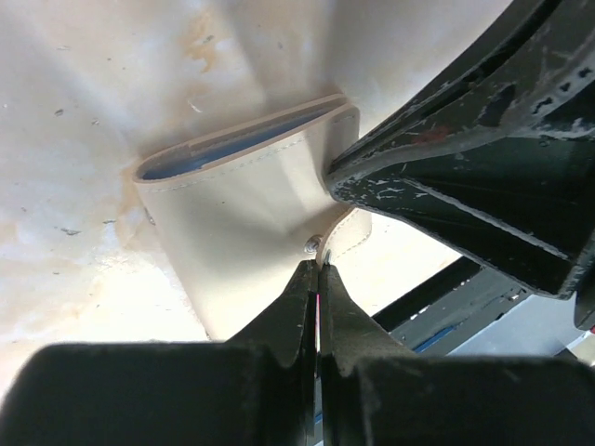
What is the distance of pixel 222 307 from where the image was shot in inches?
6.31

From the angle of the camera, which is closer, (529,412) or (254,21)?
(529,412)

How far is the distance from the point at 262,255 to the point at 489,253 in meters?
0.078

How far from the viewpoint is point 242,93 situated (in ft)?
0.410

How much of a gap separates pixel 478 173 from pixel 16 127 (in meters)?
0.118

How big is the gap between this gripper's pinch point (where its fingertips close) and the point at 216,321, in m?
0.048

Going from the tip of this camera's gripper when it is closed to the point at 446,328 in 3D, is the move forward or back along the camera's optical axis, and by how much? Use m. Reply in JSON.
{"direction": "forward", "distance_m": 0.194}

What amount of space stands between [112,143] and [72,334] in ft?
0.280

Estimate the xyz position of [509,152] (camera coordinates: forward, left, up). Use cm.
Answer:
(9.0, -4.9, 1.6)

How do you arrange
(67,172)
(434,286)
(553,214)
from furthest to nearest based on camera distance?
(434,286) → (67,172) → (553,214)

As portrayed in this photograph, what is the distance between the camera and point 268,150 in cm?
12.4

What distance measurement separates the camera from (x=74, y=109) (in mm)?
107

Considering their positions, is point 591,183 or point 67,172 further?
point 67,172

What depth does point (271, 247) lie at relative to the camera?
15.1 centimetres

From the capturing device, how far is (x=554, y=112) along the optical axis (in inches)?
2.49

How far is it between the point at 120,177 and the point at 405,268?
0.178 metres

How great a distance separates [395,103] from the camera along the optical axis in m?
0.155

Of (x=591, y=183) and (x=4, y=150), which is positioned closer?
(x=591, y=183)

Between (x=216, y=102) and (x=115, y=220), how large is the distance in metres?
0.051

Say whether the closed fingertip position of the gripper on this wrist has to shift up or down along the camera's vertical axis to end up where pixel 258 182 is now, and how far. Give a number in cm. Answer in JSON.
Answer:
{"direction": "up", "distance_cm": 3.2}

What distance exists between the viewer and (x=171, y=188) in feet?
0.382

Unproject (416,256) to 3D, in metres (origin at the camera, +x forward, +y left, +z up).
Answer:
(0.243, -0.073, -0.021)

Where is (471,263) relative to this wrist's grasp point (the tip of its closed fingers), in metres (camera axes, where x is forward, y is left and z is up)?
(0.143, -0.122, -0.011)

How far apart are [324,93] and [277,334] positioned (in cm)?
8.9

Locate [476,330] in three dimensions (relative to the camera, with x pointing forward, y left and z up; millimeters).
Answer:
(378, -173, -104)

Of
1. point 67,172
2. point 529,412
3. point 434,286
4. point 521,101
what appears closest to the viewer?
point 529,412

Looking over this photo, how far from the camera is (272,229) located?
0.478 ft
